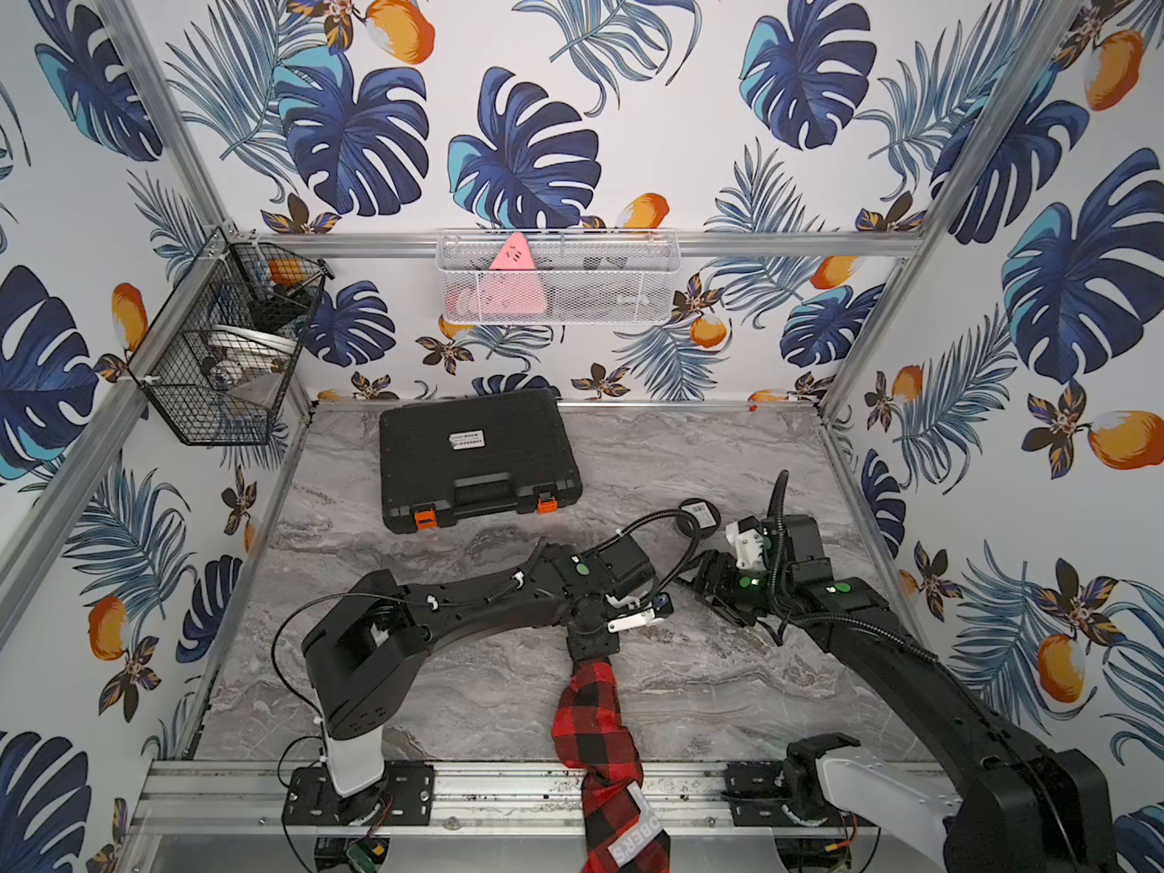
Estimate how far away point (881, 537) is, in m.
1.081
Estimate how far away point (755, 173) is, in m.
0.874
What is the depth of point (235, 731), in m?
0.818
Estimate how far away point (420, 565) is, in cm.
99.2
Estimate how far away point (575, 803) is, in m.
0.754
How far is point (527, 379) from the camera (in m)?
1.238
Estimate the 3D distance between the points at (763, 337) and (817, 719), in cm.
71.8
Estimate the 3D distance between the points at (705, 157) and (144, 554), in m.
1.018
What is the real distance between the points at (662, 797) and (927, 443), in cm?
73.6
